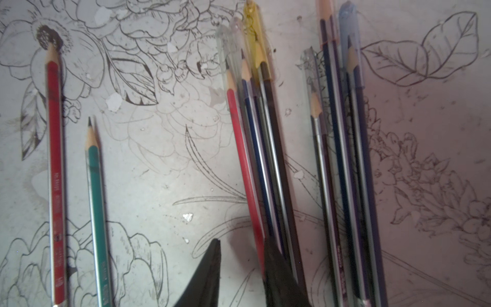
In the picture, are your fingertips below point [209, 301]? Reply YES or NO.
NO

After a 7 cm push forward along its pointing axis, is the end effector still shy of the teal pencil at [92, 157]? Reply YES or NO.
NO

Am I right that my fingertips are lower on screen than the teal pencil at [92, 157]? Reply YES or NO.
YES

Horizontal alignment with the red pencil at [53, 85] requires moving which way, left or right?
left

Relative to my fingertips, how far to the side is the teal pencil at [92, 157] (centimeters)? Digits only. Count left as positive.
9.7

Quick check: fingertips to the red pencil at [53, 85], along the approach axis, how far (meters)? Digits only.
0.059

